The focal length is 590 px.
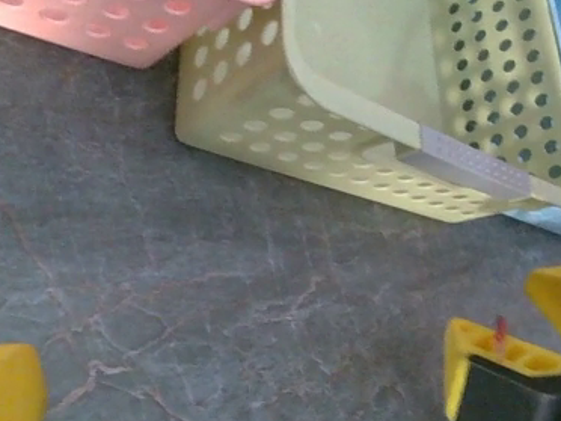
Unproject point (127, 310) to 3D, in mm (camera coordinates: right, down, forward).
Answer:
(-54, 35, 218)

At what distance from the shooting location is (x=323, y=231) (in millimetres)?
288

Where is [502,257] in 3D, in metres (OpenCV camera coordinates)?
(0.146, 0.031, 0.385)

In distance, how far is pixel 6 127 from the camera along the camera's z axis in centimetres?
20.6

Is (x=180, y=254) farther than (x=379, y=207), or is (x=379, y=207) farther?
(x=379, y=207)

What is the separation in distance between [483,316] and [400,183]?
125 millimetres

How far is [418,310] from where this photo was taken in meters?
0.318

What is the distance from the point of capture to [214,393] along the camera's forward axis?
0.232 m

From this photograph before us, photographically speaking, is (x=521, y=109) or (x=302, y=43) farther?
(x=521, y=109)

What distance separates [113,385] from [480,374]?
0.129 m

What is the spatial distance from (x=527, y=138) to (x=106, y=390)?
0.254 meters

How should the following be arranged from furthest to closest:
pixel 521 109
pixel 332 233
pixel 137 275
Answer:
pixel 521 109 > pixel 332 233 > pixel 137 275

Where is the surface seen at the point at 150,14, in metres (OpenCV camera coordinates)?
(-0.044, -0.066, 0.197)

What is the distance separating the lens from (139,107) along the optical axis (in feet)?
0.788

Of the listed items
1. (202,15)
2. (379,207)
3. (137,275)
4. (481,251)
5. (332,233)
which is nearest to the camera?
(202,15)

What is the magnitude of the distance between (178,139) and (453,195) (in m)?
0.142

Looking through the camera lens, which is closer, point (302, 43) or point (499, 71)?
point (302, 43)

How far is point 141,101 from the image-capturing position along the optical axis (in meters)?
0.241

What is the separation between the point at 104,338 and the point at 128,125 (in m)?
0.080

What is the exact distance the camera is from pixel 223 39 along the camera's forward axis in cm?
21.8

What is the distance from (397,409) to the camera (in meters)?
0.289

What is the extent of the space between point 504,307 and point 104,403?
0.847 feet

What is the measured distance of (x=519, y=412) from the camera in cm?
20.4
